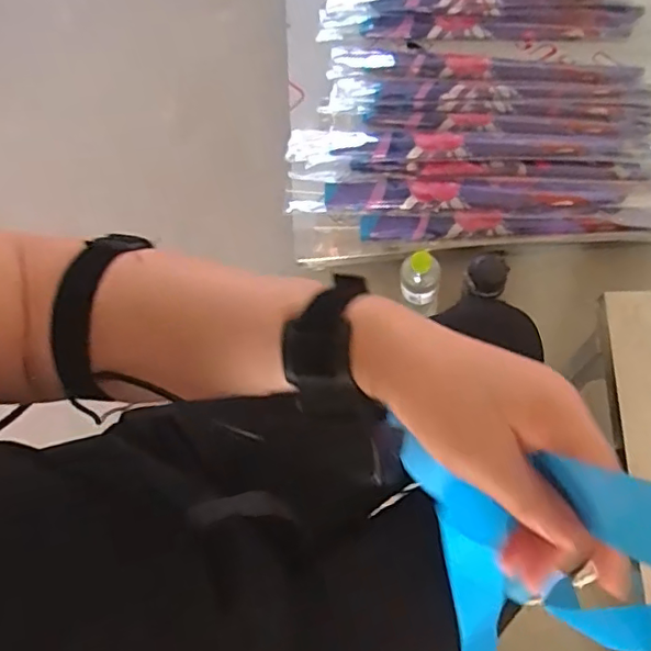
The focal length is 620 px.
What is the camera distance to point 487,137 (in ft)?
3.45

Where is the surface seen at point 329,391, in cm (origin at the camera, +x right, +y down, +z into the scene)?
(0.3, 3.2, 30.9)

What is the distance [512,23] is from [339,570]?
3.463 ft

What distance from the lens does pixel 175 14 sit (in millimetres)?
1473

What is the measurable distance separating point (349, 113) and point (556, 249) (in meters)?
0.45

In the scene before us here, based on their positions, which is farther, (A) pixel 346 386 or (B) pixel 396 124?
(B) pixel 396 124

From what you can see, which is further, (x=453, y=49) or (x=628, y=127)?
(x=453, y=49)

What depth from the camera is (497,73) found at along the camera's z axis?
109.6cm

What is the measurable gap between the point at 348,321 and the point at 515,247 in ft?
2.92

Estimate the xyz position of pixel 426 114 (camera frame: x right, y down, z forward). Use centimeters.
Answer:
(18.2, -37.6, 108.5)

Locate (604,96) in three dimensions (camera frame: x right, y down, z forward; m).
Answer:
(0.502, -0.414, 1.053)

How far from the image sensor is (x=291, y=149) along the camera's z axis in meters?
1.07

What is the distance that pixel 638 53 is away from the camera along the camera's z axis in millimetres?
1083

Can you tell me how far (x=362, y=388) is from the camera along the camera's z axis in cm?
30.3

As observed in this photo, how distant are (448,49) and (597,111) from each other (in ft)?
0.99

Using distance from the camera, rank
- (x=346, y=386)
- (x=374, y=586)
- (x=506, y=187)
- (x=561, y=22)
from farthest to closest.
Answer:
(x=561, y=22) → (x=506, y=187) → (x=374, y=586) → (x=346, y=386)

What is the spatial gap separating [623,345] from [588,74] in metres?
0.69

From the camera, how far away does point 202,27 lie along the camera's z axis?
1521 mm

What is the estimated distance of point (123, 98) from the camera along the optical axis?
4.292 feet

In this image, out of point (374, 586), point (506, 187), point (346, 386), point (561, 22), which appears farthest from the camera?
point (561, 22)

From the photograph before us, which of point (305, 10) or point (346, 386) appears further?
point (305, 10)

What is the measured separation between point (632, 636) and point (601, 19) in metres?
1.07

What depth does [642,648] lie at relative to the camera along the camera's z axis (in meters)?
0.54
